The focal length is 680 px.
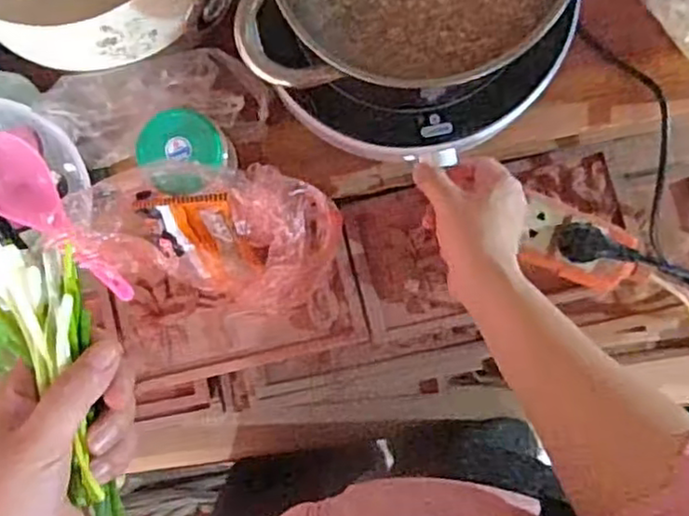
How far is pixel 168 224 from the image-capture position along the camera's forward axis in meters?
0.545

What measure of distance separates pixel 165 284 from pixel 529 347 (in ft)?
1.178

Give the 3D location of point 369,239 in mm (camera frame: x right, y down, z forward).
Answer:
(18, -17, 647)

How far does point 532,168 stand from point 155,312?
1.261ft

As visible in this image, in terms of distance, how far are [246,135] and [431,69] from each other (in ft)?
0.671

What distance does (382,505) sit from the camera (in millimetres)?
454

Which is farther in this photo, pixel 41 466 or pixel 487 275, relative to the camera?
pixel 487 275

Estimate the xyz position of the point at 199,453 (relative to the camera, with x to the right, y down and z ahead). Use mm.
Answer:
(-297, 392, 1334)

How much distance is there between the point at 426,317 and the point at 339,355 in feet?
0.311

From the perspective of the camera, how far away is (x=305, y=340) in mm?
660

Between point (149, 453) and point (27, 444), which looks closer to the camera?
point (27, 444)

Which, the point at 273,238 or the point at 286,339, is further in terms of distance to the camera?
the point at 286,339

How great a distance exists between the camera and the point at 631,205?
0.653m

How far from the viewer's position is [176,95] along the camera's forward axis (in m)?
0.591

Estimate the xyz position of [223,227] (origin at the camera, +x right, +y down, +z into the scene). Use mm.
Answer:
(-102, -25, 550)

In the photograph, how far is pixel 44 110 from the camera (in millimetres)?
545

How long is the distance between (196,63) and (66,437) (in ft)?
1.256

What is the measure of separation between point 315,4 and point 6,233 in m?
0.334

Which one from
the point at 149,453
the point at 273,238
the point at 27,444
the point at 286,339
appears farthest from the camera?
the point at 149,453

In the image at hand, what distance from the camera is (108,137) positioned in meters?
0.568

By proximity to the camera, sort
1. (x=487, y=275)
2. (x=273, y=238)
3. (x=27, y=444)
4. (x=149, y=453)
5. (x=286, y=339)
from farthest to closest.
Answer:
(x=149, y=453) → (x=286, y=339) → (x=273, y=238) → (x=487, y=275) → (x=27, y=444)

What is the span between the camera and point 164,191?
54.7cm

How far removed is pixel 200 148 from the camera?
1.811 feet
